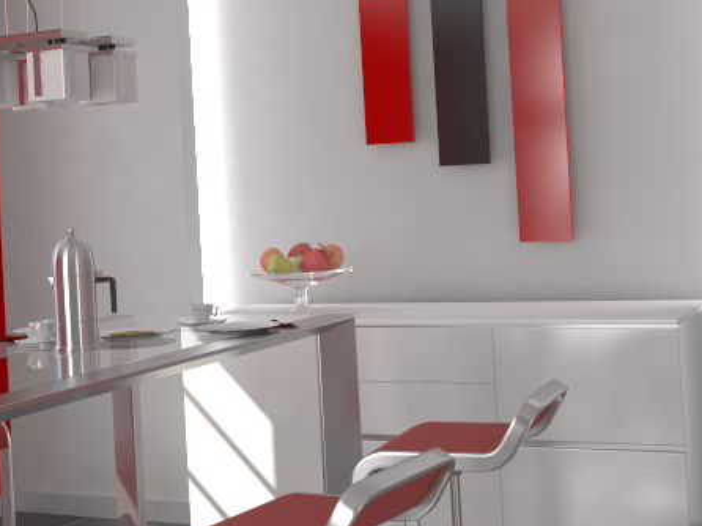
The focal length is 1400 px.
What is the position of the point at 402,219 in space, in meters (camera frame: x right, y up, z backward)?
(0.20, 0.17, -5.52)

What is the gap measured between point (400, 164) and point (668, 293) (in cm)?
113

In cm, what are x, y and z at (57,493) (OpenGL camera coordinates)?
(-126, -99, -602)

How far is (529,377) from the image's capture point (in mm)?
4648

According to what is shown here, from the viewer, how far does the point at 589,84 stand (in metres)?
5.18

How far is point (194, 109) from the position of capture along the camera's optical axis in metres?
5.86

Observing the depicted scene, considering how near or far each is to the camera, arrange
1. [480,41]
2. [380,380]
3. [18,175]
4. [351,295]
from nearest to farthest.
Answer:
[380,380]
[480,41]
[351,295]
[18,175]

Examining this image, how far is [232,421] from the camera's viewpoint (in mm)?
5114

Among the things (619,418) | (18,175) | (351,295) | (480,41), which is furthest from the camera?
(18,175)

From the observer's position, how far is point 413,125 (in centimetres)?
541

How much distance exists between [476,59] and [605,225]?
79 cm

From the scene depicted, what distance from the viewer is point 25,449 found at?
609 centimetres

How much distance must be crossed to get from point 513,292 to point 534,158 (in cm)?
52

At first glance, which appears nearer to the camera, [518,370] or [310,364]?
[518,370]

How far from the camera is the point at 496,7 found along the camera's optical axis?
17.4 feet

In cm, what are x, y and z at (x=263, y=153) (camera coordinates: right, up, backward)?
(-36, 45, -575)

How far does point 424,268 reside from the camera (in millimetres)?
5501

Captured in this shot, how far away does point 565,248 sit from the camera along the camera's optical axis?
5.26 meters

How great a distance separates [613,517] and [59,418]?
254cm

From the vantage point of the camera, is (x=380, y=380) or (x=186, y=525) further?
(x=186, y=525)

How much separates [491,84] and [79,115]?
1.77 meters

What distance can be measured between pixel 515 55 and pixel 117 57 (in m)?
2.33

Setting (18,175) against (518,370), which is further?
(18,175)
